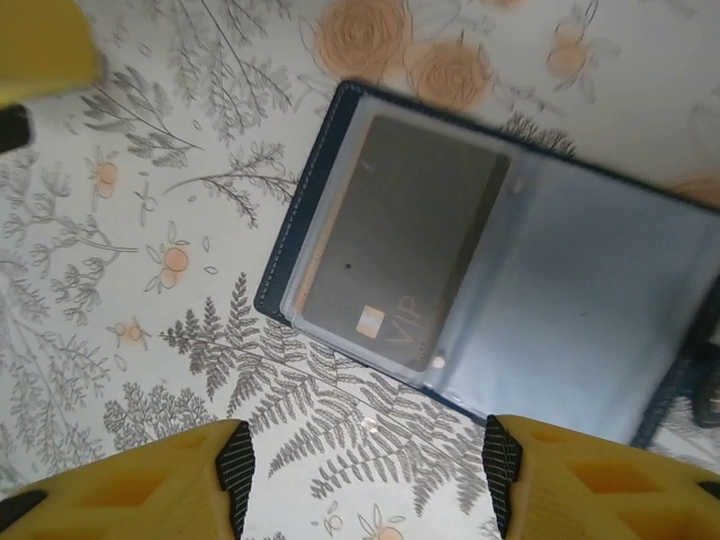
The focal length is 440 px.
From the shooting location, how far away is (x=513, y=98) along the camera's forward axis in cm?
16.4

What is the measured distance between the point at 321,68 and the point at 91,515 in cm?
17.4

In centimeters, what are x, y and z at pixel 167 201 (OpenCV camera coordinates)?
(-9.3, -3.2, 20.6)

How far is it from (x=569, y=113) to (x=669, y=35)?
0.040m

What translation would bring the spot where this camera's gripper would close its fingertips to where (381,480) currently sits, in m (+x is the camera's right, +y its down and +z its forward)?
(0.007, 0.052, 0.089)

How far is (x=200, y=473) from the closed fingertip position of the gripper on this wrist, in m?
0.037

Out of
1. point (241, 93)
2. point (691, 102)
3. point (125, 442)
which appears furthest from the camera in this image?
point (125, 442)

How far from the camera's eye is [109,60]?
0.698 ft

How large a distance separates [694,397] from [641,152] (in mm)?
86

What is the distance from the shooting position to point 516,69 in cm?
16.4

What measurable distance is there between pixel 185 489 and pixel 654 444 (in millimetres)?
162

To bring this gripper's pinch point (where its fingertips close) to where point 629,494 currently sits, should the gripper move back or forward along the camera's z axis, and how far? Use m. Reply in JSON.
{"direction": "back", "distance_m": 0.034}

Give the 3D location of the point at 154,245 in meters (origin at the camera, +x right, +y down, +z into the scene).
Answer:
(-0.100, -0.011, 0.209)

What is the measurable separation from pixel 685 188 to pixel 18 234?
0.307 metres

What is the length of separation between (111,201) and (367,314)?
143 millimetres

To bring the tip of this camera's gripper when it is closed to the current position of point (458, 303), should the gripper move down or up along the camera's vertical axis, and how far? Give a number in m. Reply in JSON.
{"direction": "up", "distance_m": 0.023}

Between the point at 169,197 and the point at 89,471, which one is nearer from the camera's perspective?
the point at 89,471

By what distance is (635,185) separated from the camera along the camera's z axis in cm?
15.0

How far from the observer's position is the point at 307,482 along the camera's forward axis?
191 millimetres

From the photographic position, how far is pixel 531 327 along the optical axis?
156 millimetres

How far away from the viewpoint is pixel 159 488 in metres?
0.065

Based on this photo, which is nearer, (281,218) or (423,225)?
(423,225)

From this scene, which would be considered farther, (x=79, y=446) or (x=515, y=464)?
(x=79, y=446)

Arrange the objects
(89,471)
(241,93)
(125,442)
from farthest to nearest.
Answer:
(125,442), (241,93), (89,471)

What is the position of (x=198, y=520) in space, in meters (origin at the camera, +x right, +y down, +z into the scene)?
(-0.025, 0.038, 0.066)

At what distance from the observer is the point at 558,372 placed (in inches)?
6.07

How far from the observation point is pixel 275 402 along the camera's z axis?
0.194 m
